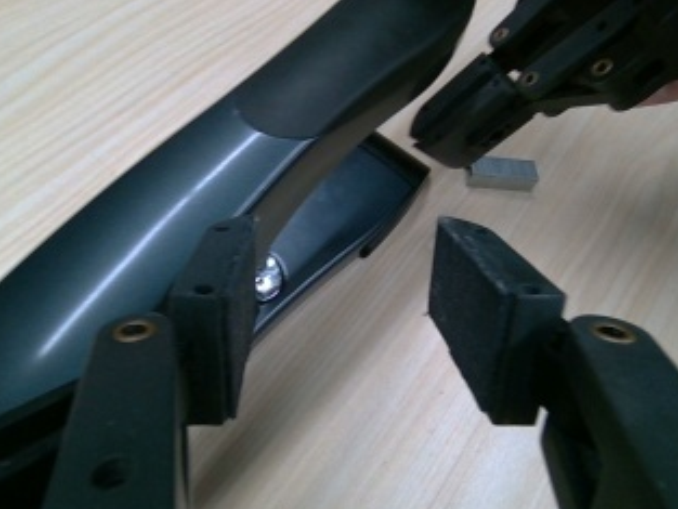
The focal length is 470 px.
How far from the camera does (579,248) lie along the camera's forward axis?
0.231 metres

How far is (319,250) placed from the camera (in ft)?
0.623

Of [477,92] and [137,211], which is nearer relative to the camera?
[137,211]

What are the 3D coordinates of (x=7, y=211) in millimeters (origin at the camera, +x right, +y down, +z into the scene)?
(-145, -19, 196)

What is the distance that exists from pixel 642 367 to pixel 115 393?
7.2cm

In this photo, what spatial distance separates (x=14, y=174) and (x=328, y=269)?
0.152 metres

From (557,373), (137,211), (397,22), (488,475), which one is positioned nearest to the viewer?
(557,373)

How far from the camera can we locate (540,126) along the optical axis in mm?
273

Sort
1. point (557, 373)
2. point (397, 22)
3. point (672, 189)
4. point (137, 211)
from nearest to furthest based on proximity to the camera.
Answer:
point (557, 373), point (137, 211), point (397, 22), point (672, 189)

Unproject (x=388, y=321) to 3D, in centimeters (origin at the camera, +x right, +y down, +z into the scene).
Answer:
(2.0, 2.8, 19.6)

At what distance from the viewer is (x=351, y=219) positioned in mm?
200

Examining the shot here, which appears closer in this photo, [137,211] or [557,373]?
[557,373]

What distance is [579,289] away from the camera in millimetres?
219

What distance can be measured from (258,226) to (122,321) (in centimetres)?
5.4

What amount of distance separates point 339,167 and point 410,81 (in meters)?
0.080

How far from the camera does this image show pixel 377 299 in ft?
0.657

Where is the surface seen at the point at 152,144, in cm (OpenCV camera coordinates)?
(-9.3, -5.5, 22.7)

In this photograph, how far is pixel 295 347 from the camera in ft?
0.604

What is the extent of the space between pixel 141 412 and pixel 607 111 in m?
0.316

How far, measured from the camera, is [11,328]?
0.312 feet

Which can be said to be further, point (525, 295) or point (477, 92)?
point (477, 92)

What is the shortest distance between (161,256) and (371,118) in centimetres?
7.1

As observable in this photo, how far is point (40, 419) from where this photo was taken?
0.221 feet
